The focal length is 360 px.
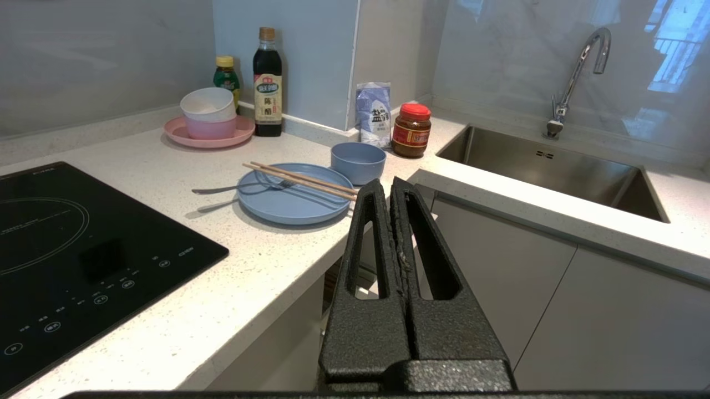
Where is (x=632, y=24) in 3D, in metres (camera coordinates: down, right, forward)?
(-0.495, 0.779, 0.984)

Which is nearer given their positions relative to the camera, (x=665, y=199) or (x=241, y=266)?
(x=241, y=266)

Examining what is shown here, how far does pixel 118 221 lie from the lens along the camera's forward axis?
1.704 ft

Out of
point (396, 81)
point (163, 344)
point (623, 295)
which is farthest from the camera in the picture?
point (396, 81)

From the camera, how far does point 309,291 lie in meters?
0.59

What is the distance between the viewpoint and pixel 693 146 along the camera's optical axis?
1.03 metres

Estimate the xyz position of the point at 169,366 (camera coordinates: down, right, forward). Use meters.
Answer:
(0.161, -0.179, 0.347)

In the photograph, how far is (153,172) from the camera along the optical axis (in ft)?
2.20

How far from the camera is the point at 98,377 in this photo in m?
0.33

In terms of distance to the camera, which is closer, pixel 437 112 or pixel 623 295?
pixel 623 295

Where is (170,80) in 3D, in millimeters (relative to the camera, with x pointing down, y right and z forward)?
(-295, -443, 865)

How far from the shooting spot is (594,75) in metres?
1.07

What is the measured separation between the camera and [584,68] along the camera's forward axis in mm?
1077

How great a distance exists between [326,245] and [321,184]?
0.467 feet

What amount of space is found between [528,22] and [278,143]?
0.87 meters

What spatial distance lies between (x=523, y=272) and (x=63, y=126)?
103.6 centimetres

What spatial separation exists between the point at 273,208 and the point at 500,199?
48.3 cm

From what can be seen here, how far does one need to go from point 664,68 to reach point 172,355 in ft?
4.38

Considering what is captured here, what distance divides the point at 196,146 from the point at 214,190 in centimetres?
25.0

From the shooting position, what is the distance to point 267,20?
835mm

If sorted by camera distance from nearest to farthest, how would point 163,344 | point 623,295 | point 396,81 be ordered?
point 163,344, point 623,295, point 396,81

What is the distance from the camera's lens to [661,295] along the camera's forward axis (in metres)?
0.71

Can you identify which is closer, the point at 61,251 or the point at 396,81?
the point at 61,251
